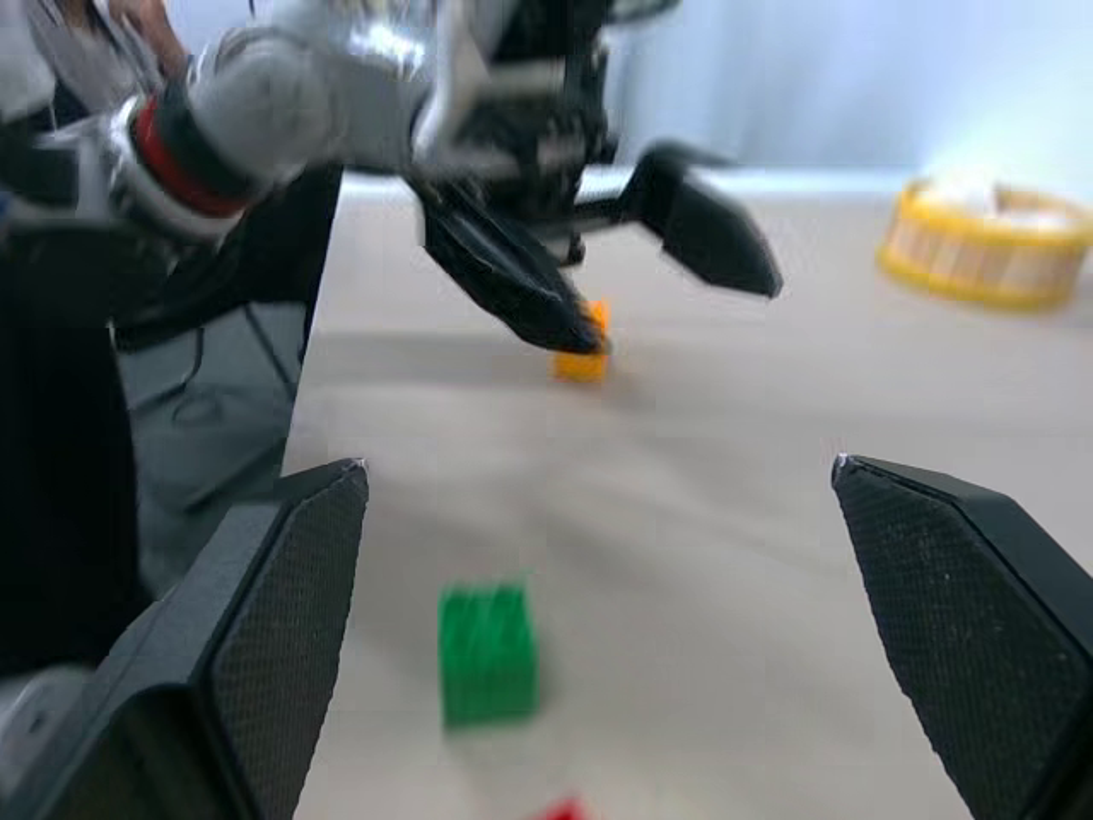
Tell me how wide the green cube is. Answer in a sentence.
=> I'd estimate 3.0 centimetres.
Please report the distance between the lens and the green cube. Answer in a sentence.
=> That's 21.2 centimetres.
